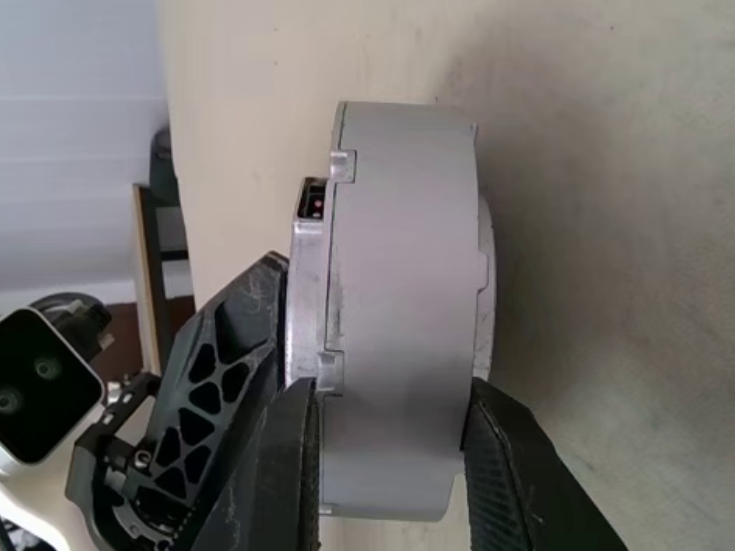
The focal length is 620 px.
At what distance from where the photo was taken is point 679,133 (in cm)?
10.0

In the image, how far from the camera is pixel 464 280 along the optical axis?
90 mm

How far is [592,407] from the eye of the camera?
0.120 metres

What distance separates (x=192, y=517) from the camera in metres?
0.145

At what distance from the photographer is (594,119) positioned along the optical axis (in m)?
0.116

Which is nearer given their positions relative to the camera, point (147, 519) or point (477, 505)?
point (477, 505)

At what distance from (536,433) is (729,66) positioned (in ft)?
0.195

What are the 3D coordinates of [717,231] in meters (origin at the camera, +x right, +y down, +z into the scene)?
(0.052, -0.006, 0.095)

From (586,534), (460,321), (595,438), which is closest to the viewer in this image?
(586,534)

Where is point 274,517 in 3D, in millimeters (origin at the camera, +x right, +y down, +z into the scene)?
(-10, 27, 66)

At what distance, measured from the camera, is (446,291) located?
9.1cm

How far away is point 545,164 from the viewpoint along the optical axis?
128mm

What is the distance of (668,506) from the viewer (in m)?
0.106

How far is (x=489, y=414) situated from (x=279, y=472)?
0.032 metres

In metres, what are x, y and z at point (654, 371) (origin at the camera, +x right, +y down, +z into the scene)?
(0.048, 0.016, 0.107)

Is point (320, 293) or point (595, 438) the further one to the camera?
point (595, 438)

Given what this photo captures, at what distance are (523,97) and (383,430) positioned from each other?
0.259ft

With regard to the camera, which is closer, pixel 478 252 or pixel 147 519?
pixel 478 252

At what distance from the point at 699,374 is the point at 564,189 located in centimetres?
4.2

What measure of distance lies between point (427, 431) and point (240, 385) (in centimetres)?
5.6

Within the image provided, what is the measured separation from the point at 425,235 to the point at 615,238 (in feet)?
0.134

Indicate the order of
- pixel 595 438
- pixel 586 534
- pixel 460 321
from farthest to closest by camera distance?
pixel 595 438 > pixel 460 321 > pixel 586 534

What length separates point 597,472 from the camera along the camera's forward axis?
12.0 cm
